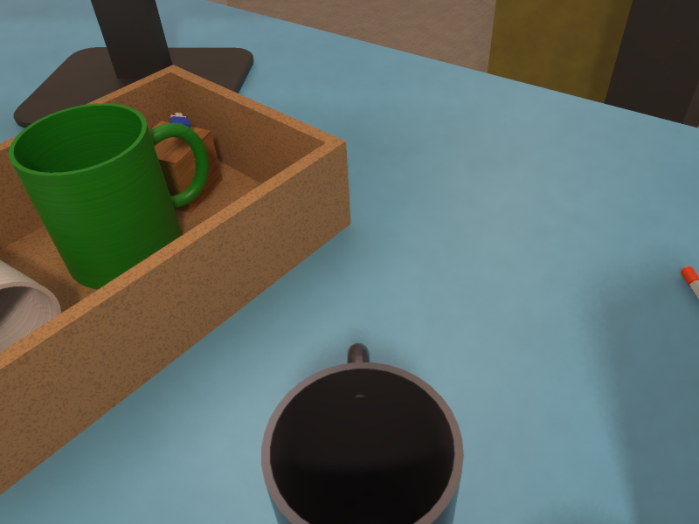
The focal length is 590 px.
Q: how far is it the mug at pixel 106,196 to the point at 362,169
A: Approximately 0.222 metres
Q: How far away does the mug at pixel 106,196 sit from the point where this was shot?
A: Approximately 0.369 metres
Q: Report the depth value at the point at 362,169.
A: Approximately 0.516 metres
Q: Tell me which of the point at 350,430 and the point at 64,216 is more distant from the lens.
A: The point at 64,216
Q: Looking at this photo, what's the depth of the point at 630,244?
A: Approximately 0.432 metres
Q: i need the depth for the point at 302,444
A: Approximately 0.242 metres
Q: Distance of the point at 302,444 relative to the point at 350,430?
A: Approximately 0.024 metres
Q: Give the depth of the point at 440,409 relative to the camera.
A: Approximately 0.213 metres
